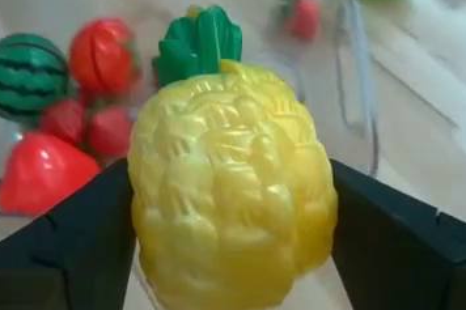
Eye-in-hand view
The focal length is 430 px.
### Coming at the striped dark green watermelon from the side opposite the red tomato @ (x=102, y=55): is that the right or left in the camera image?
Left

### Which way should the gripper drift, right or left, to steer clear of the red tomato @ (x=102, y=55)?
Right

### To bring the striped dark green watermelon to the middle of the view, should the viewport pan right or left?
Left

